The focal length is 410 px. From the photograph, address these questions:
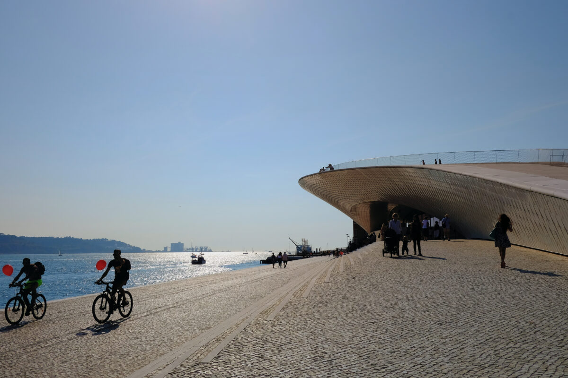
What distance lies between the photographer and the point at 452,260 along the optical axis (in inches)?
555

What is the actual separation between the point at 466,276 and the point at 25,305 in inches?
417

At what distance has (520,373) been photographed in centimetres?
385

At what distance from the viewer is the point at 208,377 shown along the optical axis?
407cm

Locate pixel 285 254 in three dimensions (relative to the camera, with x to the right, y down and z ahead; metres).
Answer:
(0.15, 5.91, 36.28)

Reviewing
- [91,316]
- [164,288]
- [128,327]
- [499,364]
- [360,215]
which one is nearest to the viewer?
[499,364]

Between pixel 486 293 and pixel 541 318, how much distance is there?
7.36 feet

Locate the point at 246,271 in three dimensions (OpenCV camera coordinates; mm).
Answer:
(-2593, 5691, 27922)

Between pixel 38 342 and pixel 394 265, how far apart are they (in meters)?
10.7

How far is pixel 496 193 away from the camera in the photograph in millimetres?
19219

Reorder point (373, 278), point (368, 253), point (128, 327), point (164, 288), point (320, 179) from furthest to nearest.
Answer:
point (320, 179) → point (368, 253) → point (164, 288) → point (373, 278) → point (128, 327)

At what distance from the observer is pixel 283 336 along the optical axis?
570 cm

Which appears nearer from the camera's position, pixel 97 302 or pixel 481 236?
pixel 97 302

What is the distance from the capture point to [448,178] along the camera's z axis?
86.6 feet

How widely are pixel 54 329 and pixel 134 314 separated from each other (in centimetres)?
177

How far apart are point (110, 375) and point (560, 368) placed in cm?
464

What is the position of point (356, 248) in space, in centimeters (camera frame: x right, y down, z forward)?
(770, 639, 4325)

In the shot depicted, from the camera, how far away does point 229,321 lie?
730 cm

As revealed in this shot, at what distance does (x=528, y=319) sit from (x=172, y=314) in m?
6.65

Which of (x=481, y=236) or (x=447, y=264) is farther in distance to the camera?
(x=481, y=236)

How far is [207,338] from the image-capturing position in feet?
19.6

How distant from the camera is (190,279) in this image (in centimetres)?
2080

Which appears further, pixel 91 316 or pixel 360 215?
pixel 360 215
